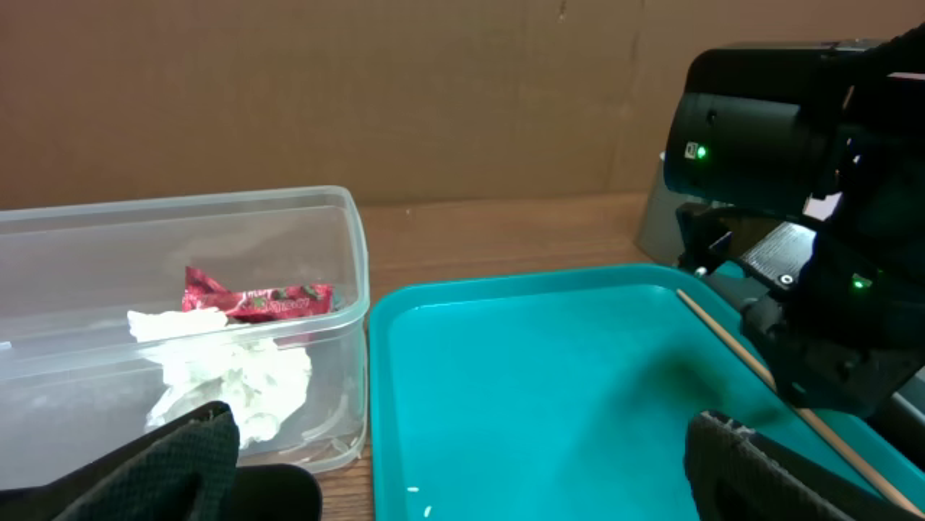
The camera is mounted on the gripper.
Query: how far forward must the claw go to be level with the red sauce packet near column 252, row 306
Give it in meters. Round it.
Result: about 0.22 meters
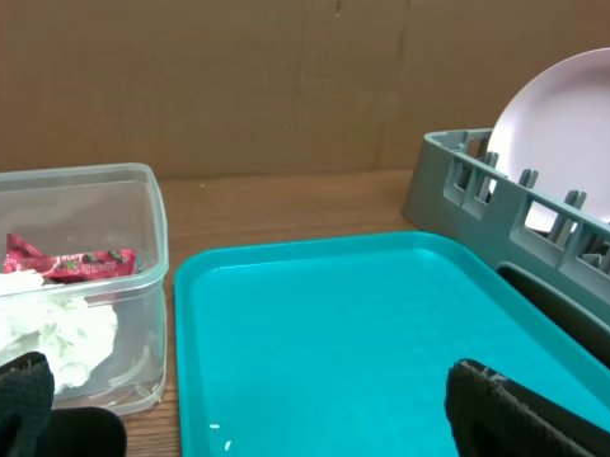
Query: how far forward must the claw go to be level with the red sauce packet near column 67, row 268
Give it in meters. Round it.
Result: about 0.22 meters
